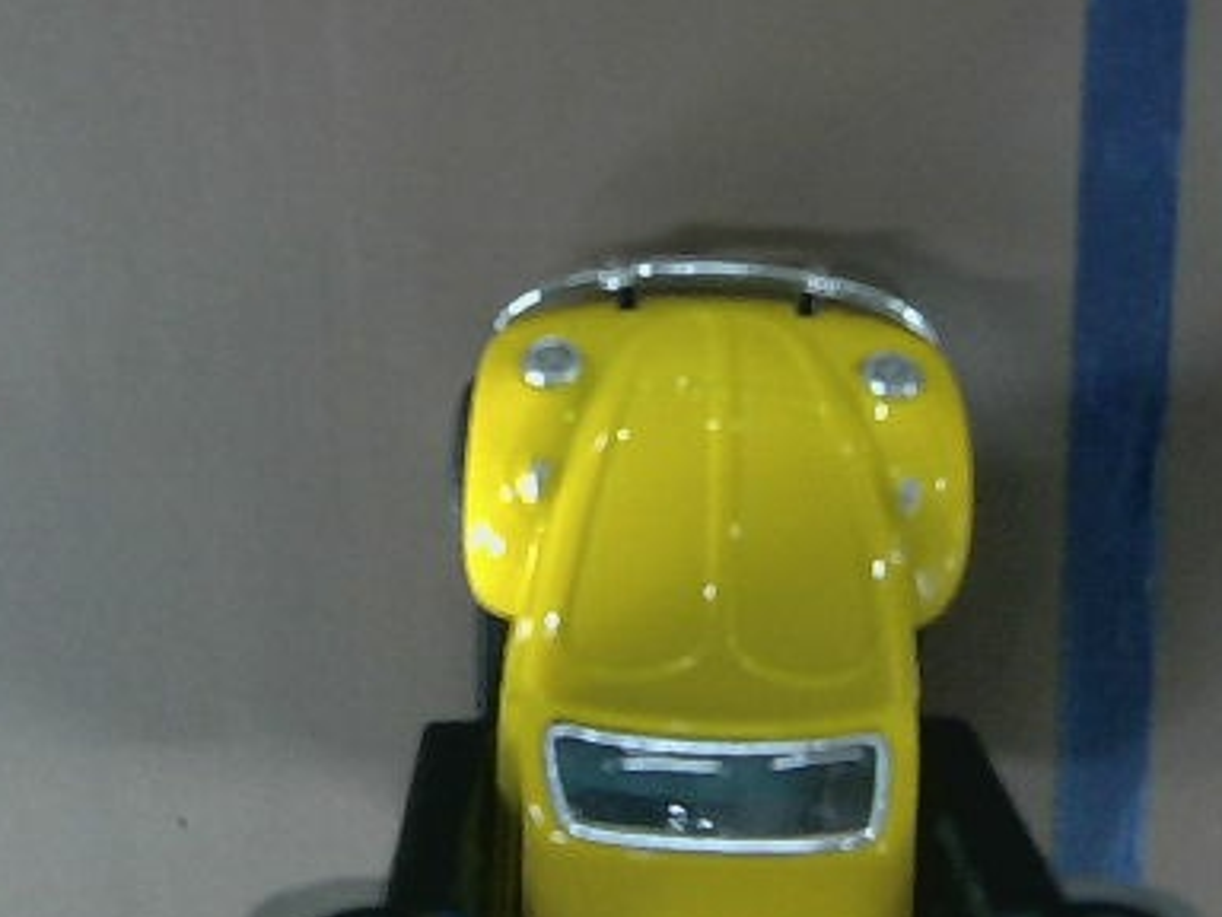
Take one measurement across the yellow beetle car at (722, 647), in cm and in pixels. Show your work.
Actual size: about 3.6 cm
Endpoints: (504, 647), (914, 647)
Size in pixels = 914 - 504 = 410 px
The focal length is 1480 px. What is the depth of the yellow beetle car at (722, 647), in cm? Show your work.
Distance from the camera = focal length * actual size / size in pixels = 1480 * 3.6 / 410 = 13.0 cm
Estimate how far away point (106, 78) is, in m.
0.15
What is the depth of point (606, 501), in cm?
13.1
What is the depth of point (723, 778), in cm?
12.4
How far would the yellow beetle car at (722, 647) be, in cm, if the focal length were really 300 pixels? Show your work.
Distance from the camera = focal length * actual size / size in pixels = 300 * 3.6 / 410 = 2.6 cm
